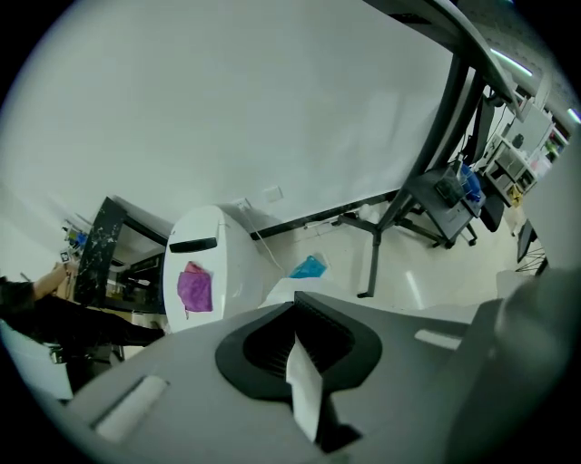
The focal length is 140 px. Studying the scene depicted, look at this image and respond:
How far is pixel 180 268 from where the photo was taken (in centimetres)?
48.8

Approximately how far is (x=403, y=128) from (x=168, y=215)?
134.6cm

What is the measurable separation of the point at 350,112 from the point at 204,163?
0.626m

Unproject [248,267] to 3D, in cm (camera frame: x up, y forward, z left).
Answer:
(-19.7, 64.4, 22.1)

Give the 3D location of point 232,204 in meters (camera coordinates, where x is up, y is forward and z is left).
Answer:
(0.128, 0.695, 0.323)

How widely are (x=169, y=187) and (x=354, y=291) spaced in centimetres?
115.5

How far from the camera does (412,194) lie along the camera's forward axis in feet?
1.165

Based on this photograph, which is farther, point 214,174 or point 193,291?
point 214,174

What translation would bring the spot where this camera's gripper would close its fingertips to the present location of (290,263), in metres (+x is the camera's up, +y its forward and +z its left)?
(-0.193, 0.828, 0.023)

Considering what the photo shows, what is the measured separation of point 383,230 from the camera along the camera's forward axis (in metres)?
0.797

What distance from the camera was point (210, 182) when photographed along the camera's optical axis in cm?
55.0

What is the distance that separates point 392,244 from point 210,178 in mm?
1188

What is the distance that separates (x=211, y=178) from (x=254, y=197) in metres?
0.234

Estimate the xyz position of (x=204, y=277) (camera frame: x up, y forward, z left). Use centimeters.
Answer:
(-19.1, 45.6, 33.9)

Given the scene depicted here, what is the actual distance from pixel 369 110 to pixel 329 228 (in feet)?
2.542

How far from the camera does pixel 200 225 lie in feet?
1.811

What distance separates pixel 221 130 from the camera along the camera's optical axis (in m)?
0.391

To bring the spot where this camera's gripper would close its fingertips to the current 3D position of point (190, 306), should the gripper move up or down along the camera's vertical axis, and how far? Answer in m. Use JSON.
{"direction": "down", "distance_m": 0.258}

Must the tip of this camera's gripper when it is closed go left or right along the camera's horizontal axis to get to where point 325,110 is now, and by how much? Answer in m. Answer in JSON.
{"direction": "right", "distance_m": 0.113}

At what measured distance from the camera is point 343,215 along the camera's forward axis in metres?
0.970

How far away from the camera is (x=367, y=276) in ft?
2.635

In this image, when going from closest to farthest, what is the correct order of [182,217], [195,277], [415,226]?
1. [195,277]
2. [182,217]
3. [415,226]

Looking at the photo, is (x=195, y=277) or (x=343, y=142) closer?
(x=195, y=277)

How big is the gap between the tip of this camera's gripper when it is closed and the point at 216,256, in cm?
49.7

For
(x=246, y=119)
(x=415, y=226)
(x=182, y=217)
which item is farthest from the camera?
(x=415, y=226)

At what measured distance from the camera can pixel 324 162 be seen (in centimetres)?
62.6

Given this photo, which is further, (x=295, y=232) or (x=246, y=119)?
(x=295, y=232)
